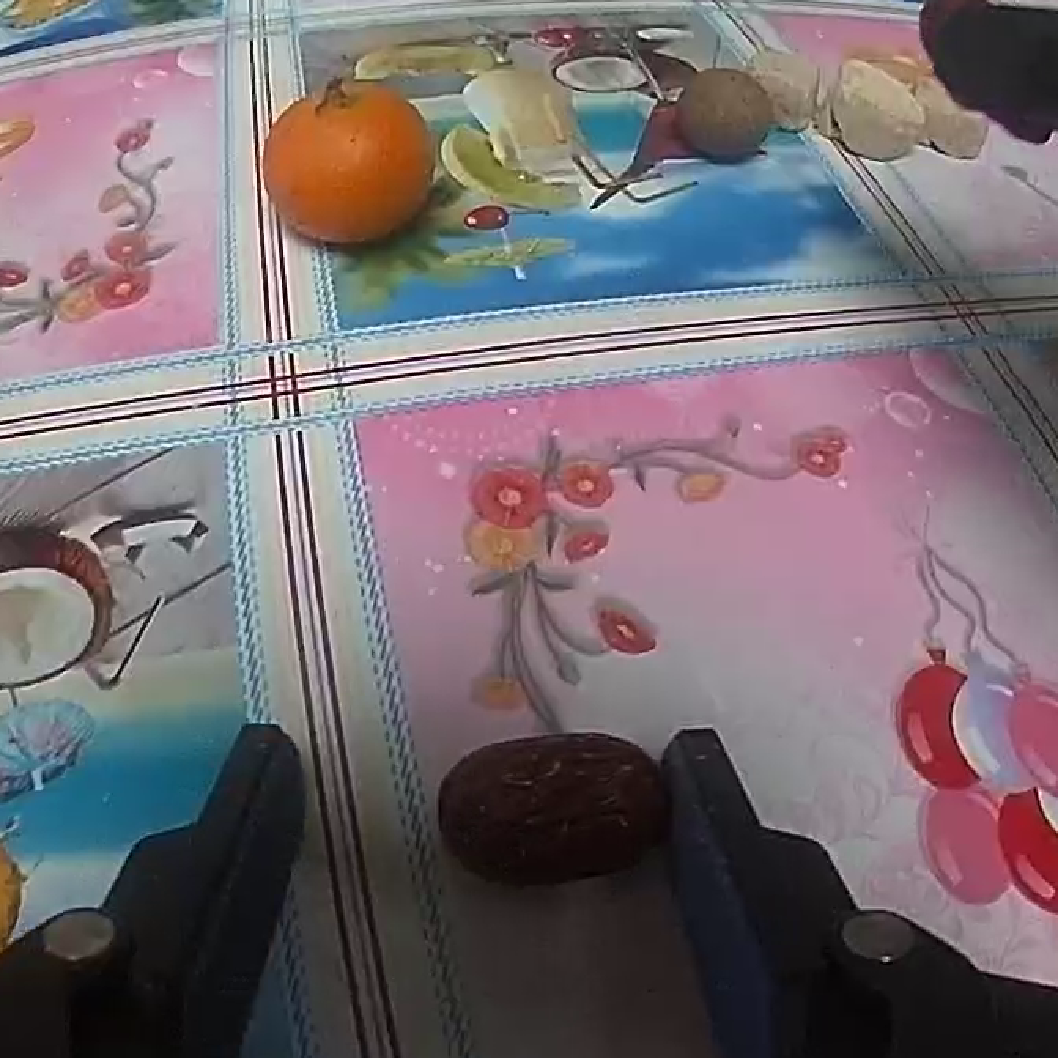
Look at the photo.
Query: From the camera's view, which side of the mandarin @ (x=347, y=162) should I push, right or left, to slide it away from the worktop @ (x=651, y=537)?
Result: Right
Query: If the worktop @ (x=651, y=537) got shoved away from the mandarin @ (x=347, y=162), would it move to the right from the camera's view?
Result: Yes
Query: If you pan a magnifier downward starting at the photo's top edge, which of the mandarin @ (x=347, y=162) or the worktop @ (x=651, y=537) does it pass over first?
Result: The mandarin
